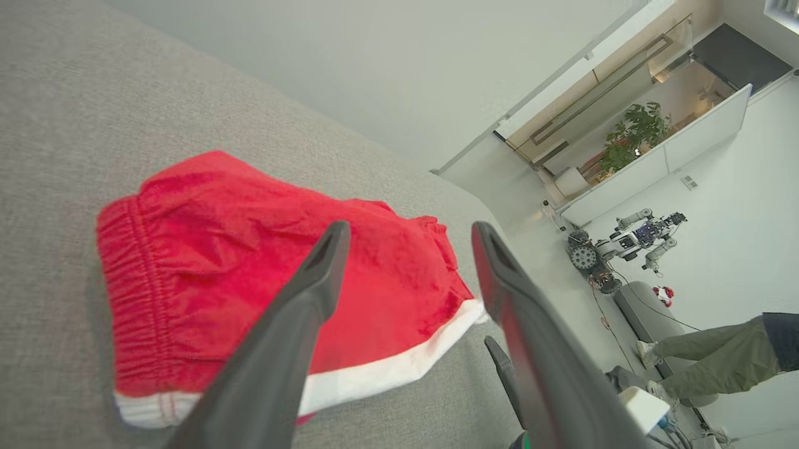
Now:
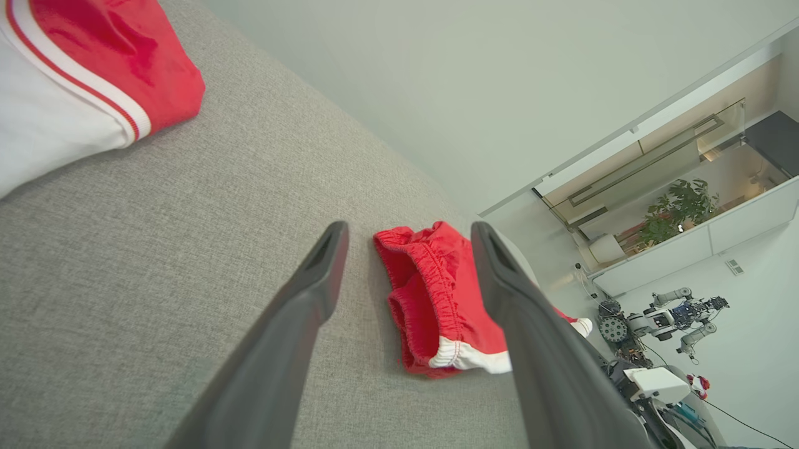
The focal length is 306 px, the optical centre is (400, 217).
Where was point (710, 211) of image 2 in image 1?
[663, 131]
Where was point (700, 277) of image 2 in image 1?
[659, 196]
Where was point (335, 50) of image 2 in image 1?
out of view
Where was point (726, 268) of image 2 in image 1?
[682, 184]
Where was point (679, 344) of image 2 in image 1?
[644, 261]
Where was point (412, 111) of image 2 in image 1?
[342, 63]
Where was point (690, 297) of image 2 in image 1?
[651, 217]
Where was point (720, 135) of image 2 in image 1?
[670, 54]
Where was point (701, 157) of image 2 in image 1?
[653, 79]
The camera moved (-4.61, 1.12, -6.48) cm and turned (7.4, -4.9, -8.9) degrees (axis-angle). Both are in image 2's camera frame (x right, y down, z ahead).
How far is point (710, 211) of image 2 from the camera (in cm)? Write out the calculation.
Match in image 1: (663, 131)
Lens distortion: too large to triangulate
Estimated depth ≈ 358.2 cm
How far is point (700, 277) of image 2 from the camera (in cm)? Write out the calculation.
Match in image 1: (659, 196)
Lens distortion: too large to triangulate
Estimated depth ≈ 283.6 cm
